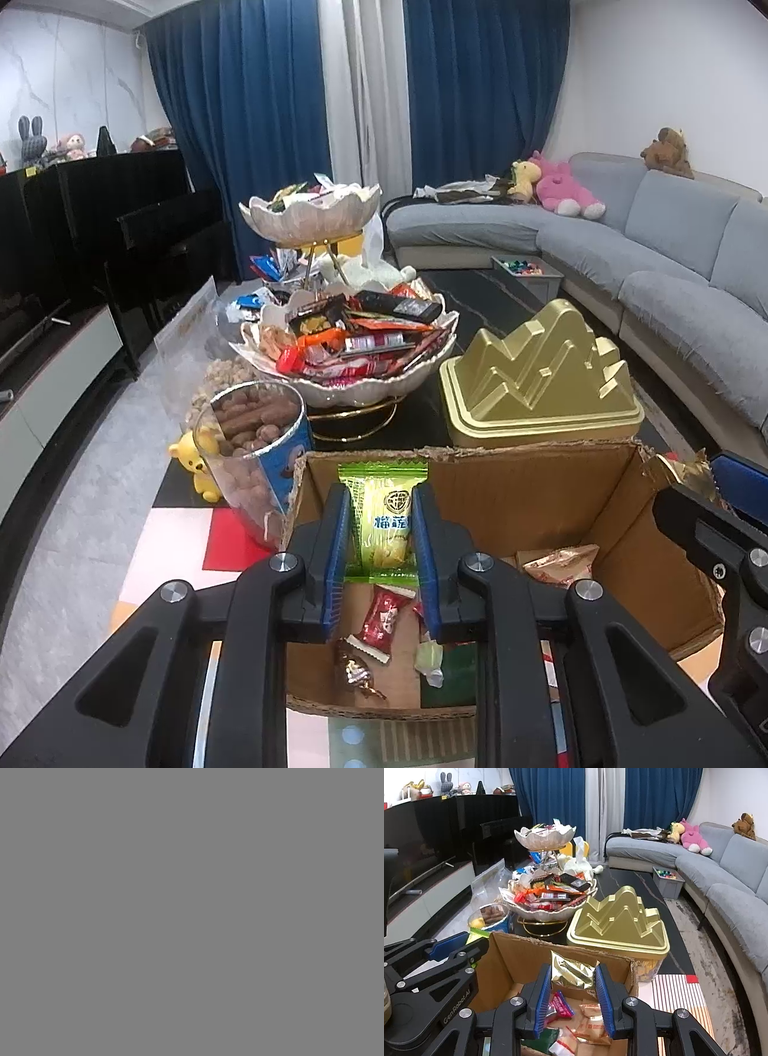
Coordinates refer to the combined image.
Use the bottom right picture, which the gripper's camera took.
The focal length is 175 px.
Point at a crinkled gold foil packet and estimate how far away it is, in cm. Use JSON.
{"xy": [573, 972], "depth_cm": 12.7}
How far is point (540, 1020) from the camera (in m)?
0.075
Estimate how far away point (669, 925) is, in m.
0.529
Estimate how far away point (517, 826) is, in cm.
190.9
